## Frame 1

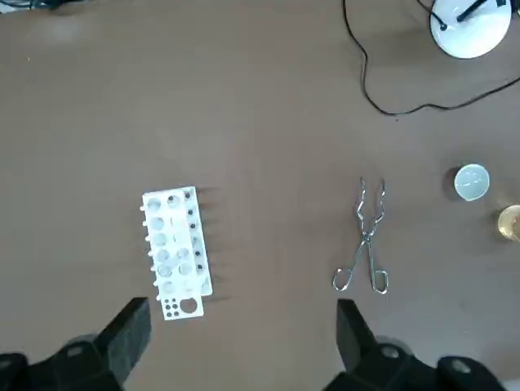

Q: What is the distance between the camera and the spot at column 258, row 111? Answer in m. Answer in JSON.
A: {"value_m": 0.606}
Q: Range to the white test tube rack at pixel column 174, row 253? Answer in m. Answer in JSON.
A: {"value_m": 0.543}
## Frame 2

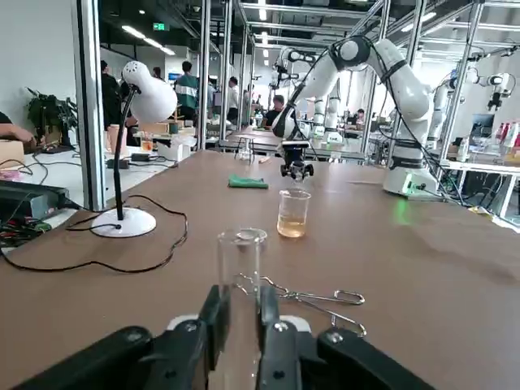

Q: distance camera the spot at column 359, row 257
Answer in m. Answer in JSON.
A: {"value_m": 0.671}
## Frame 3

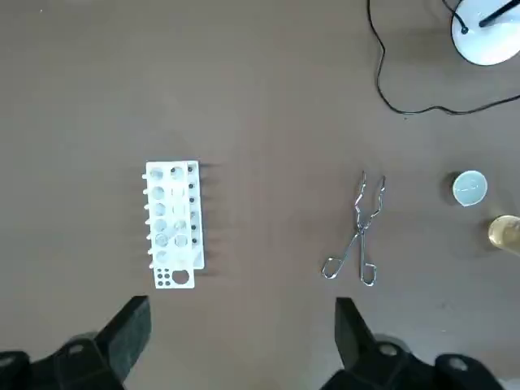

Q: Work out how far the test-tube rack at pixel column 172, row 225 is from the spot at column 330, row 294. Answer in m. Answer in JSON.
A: {"value_m": 0.355}
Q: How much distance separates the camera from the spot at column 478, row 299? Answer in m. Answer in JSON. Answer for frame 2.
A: {"value_m": 0.543}
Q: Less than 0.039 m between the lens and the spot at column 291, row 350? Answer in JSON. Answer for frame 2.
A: {"value": false}
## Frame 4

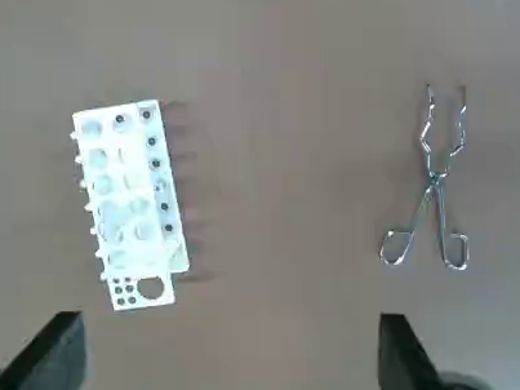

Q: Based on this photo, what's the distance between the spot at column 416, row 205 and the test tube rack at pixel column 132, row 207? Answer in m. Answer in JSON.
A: {"value_m": 0.341}
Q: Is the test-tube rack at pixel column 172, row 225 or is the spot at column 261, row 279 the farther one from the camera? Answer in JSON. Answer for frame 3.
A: {"value": "spot at column 261, row 279"}
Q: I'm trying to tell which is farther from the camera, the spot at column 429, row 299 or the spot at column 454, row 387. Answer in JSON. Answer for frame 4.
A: {"value": "spot at column 429, row 299"}
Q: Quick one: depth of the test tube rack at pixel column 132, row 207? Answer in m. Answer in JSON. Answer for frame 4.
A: {"value_m": 0.542}
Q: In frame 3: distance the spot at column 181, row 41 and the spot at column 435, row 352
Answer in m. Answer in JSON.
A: {"value_m": 0.823}
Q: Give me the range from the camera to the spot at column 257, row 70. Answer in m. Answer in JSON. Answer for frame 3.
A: {"value_m": 0.590}
